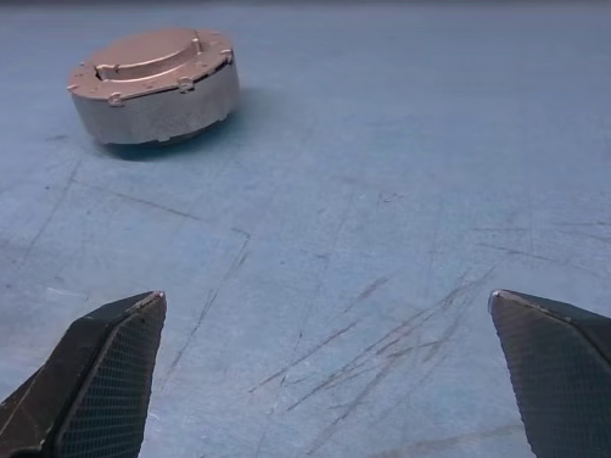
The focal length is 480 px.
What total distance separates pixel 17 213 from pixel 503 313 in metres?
0.231

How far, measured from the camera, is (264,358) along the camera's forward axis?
161 mm

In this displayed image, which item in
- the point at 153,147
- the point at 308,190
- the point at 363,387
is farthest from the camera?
the point at 153,147

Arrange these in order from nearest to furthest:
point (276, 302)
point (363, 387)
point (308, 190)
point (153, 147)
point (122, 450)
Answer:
1. point (122, 450)
2. point (363, 387)
3. point (276, 302)
4. point (308, 190)
5. point (153, 147)

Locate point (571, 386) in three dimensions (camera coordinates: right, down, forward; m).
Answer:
(0.042, 0.025, 0.078)

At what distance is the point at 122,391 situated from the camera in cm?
7.5

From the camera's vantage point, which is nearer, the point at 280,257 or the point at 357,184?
the point at 280,257

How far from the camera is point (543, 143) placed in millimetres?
255

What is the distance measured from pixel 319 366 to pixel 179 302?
61mm

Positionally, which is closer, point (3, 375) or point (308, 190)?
point (3, 375)

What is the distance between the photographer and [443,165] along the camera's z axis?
0.803 ft

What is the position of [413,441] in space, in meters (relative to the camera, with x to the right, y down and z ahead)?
(0.031, 0.061, 0.137)

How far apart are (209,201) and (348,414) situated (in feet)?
0.417

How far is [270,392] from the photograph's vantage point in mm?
151

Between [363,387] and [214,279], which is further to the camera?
[214,279]

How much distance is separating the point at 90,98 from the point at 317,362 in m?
0.189

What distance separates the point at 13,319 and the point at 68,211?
70mm

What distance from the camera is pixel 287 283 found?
0.187 meters

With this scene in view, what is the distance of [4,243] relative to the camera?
0.712 ft

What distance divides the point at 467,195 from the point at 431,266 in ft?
0.169

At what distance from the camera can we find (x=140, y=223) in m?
0.223

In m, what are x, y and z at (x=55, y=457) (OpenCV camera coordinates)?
(-0.031, 0.028, 0.056)

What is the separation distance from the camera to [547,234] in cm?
20.1
